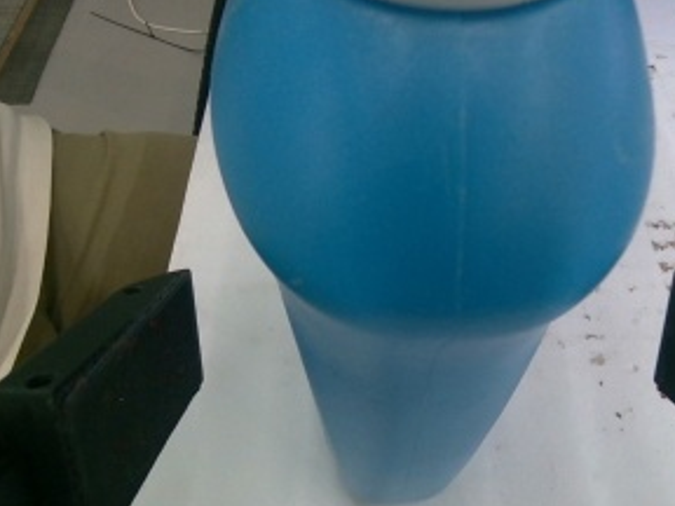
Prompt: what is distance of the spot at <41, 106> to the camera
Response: Around 122.7 centimetres.

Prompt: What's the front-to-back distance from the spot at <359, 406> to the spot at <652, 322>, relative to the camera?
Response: Around 12.5 centimetres.

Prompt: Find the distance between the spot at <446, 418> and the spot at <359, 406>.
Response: Around 1.5 centimetres.

